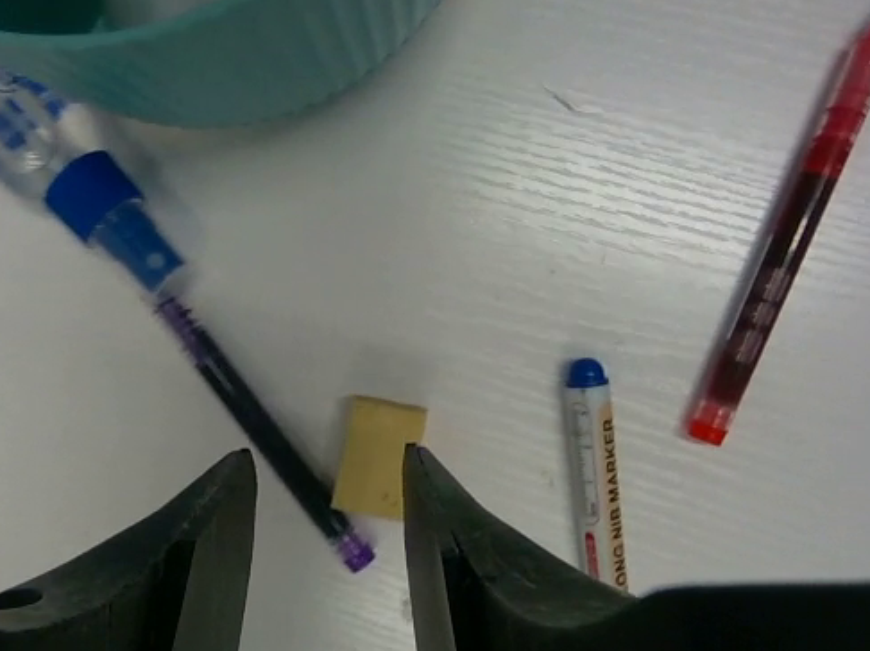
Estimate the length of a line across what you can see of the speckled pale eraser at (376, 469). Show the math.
True size ≈ 3.3 cm
Opposite edges: (368, 514), (390, 401)
Apparent size = √((390 - 368)² + (514 - 401)²) = 115 px
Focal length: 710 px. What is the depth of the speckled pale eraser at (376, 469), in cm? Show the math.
Distance from the camera = focal length · true size / apparent size = 710 · 3.3 / 115 = 20.4 cm
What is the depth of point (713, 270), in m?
0.193
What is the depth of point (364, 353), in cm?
20.7
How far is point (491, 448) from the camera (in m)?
0.206
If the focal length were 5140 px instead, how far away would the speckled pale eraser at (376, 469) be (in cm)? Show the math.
Distance from the camera = focal length · true size / apparent size = 5140 · 3.3 / 115 = 147.5 cm
